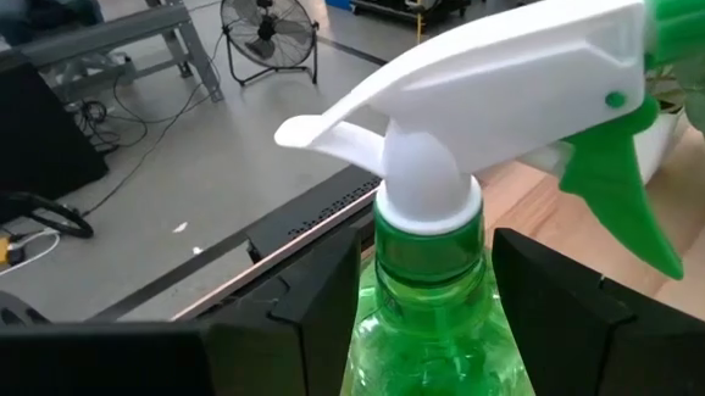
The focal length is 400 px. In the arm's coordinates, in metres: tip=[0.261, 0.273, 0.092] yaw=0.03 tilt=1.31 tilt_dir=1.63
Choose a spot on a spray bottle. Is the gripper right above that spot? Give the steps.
Spray bottle: pixel (518, 87)
Going straight down, the gripper lands at: (430, 249)
Error right in the picture ≈ 0.021 m
Error up in the picture ≈ -0.002 m
Picture right, in the arm's axes = (cos(yaw), sin(yaw)) = (cos(0.03), sin(0.03)) = (1.000, 0.030)
Picture up, in the arm's axes = (-sin(yaw), cos(yaw)) = (-0.030, 1.000)
Move = error right * picture right + error up * picture up = 0.021 * (1.000, 0.030) + (-0.002) * (-0.030, 1.000) = (0.021, -0.001) m
Target = tip + move = (0.261, 0.273) + (0.021, -0.001) = (0.282, 0.272) m
Distance to move = sqrt(0.021^2 + (-0.001)^2) = 0.021 m
Lined up (within 0.02 m)? 0.021 >= 0.02, so no
